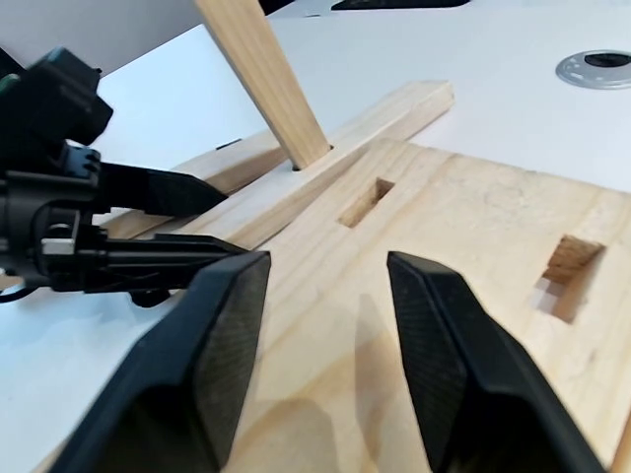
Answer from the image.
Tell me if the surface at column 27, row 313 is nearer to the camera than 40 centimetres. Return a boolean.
true
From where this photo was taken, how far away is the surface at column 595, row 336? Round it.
approx. 9 centimetres
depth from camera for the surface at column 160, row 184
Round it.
approx. 19 centimetres
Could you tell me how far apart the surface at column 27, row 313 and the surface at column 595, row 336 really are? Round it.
approx. 30 centimetres
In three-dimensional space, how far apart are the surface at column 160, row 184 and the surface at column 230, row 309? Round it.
approx. 16 centimetres
